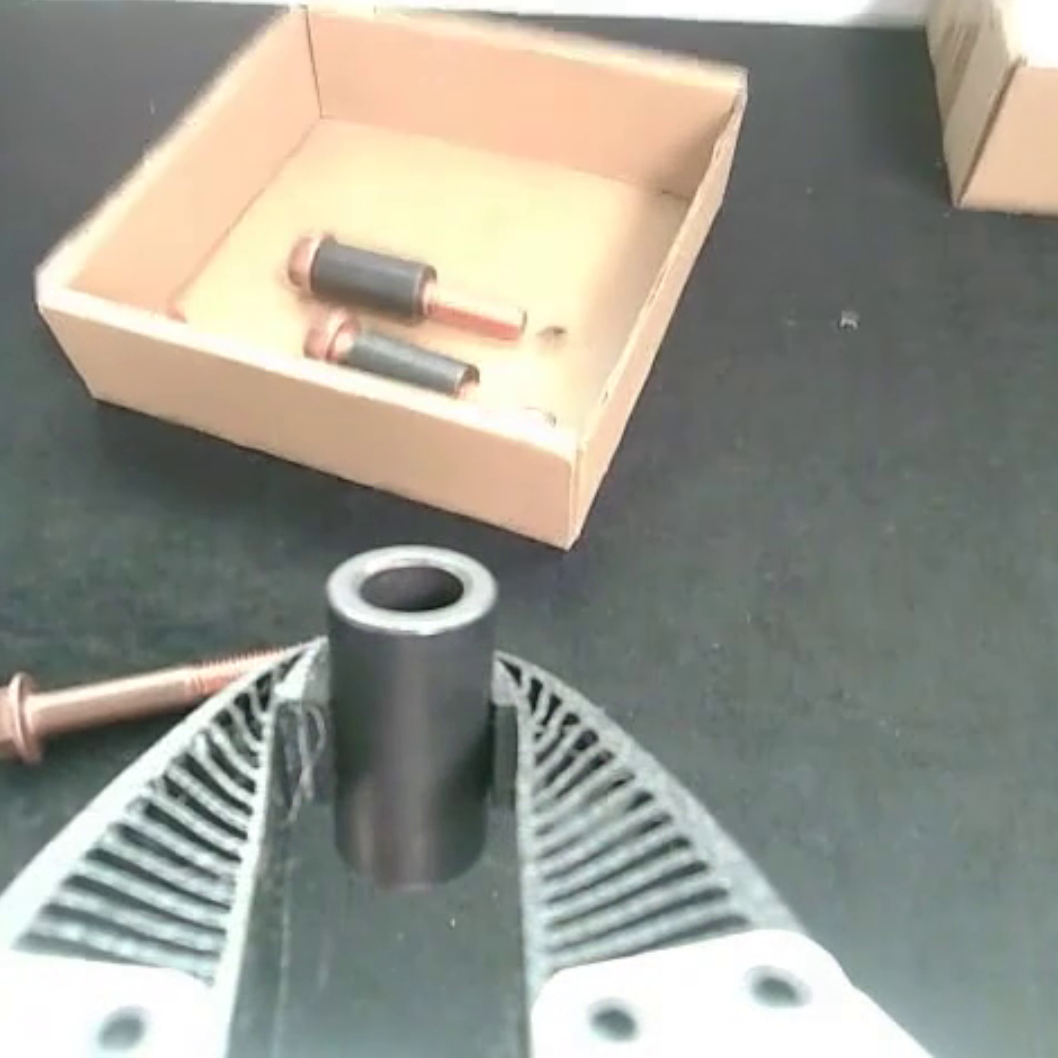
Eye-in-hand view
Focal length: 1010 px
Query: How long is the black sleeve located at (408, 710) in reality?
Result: Approximately 0.042 meters.
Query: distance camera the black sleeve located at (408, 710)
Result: 0.114 meters.
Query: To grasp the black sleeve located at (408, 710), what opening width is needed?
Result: My estimate is 0.019 meters.
